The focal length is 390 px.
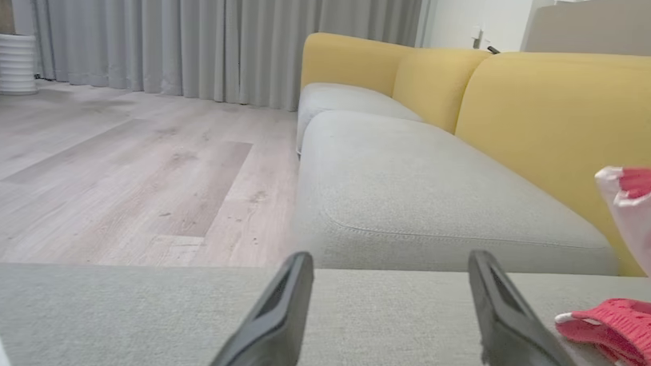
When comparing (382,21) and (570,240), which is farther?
(382,21)

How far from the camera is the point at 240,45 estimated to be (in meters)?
3.47

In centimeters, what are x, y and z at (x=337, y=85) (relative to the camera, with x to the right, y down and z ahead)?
(8.7, -64.7, 272.1)

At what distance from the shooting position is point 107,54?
3.43 meters

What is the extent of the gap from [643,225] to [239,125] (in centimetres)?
265.0

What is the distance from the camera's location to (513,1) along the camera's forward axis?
1831mm

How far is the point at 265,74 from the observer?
11.597 ft

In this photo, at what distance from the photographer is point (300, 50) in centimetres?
349.8

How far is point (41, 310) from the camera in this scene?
0.941 feet

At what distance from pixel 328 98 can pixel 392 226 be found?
142.6 cm

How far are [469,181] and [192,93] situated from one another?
319.4 centimetres

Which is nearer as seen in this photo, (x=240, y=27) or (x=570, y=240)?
(x=570, y=240)

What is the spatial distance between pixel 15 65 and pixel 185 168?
173.3cm

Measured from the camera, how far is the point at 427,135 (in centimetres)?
123.8

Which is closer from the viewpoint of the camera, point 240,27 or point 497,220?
point 497,220

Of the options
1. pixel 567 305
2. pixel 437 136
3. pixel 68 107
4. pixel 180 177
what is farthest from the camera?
pixel 68 107

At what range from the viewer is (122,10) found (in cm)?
336.3

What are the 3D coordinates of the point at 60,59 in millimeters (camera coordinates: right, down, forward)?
(-2024, -939, 3416)

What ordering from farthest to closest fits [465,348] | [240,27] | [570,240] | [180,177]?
[240,27] > [180,177] > [570,240] > [465,348]

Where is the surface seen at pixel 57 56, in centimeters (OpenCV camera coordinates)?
(-204.4, -96.1, 341.1)

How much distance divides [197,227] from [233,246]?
0.17 meters

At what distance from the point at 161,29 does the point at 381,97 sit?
2032 mm

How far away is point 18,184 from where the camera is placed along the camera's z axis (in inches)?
56.78
